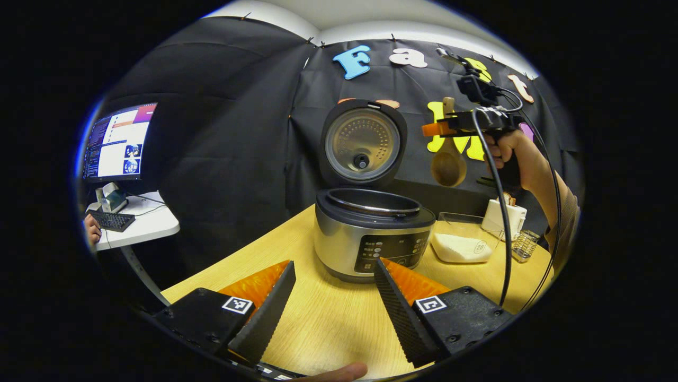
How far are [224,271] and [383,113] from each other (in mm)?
477

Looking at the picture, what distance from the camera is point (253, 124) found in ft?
2.244

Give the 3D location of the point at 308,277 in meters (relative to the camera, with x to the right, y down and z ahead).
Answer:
(-0.051, 0.160, 0.246)

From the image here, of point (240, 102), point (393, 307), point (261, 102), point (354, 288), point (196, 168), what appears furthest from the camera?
point (261, 102)

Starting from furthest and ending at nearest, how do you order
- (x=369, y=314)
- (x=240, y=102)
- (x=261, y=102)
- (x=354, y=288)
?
(x=261, y=102), (x=240, y=102), (x=354, y=288), (x=369, y=314)

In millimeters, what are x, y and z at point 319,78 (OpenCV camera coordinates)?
(-111, -774, 772)

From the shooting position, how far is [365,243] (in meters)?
0.200

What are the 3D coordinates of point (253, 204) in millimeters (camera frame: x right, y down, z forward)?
(-419, 64, 758)

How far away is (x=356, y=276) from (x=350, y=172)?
0.266 metres

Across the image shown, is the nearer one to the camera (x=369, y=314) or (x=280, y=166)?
(x=369, y=314)

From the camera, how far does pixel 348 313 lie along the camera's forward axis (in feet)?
0.560

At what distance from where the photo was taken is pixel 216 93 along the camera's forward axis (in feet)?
1.610

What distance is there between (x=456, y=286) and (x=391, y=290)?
257 mm

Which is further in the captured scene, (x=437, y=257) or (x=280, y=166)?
(x=280, y=166)

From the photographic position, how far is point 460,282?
22.1cm

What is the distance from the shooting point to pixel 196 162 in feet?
1.712

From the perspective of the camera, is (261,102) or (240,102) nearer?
(240,102)

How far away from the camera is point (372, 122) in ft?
1.137

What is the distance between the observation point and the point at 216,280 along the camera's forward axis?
0.175 m

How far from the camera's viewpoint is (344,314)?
0.551 ft

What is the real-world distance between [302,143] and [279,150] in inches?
4.96

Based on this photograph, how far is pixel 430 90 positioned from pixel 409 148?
1.279 ft

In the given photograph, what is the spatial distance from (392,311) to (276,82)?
1071mm
